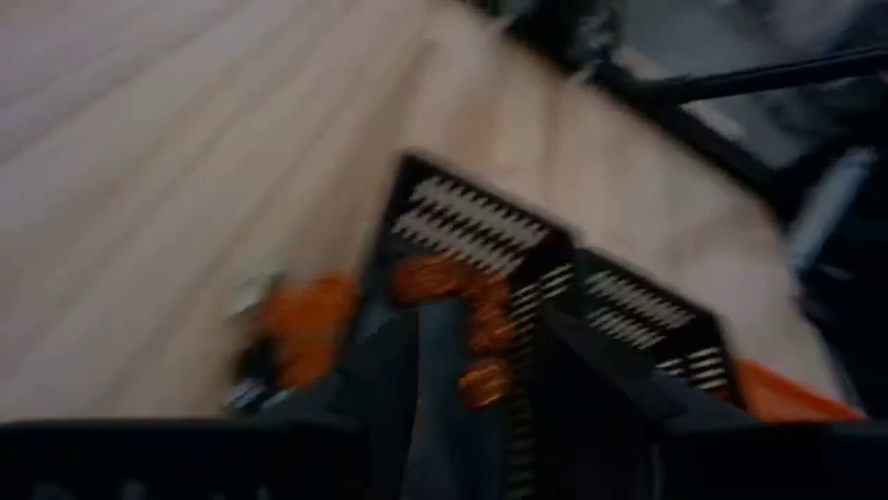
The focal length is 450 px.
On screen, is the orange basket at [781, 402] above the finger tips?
No.
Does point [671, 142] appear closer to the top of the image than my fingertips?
Yes.
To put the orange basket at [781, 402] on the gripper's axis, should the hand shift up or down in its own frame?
Move the gripper down.
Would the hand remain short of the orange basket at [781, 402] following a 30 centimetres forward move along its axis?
No.
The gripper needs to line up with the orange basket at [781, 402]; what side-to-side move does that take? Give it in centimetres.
Roughly 20.0 centimetres to the right.
